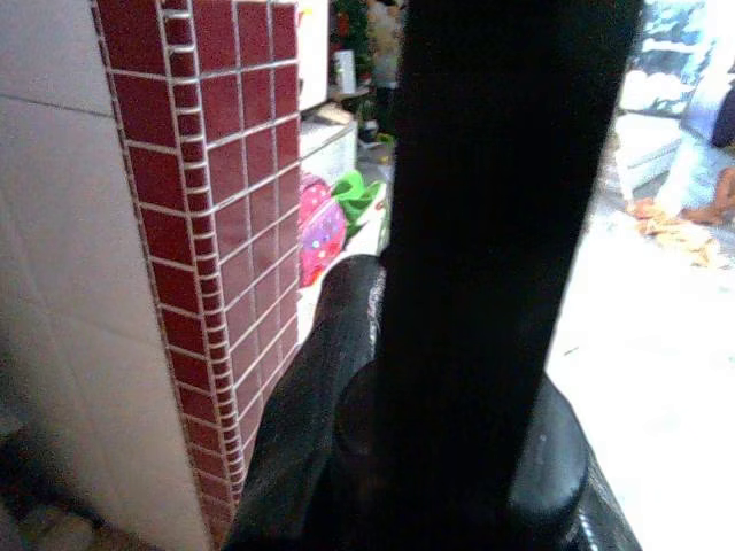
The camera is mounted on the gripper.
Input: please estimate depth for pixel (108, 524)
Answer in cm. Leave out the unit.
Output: 79.7
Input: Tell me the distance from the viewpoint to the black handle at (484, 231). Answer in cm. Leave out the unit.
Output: 5.2
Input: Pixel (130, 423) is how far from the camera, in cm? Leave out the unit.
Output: 57.7
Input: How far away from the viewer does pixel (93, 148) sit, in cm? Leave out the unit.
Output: 36.8
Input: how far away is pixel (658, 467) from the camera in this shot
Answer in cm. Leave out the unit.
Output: 96.9
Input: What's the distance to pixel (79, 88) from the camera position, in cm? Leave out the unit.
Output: 34.3
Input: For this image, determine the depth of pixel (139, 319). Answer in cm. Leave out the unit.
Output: 45.8
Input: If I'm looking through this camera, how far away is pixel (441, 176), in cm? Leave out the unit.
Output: 5.1
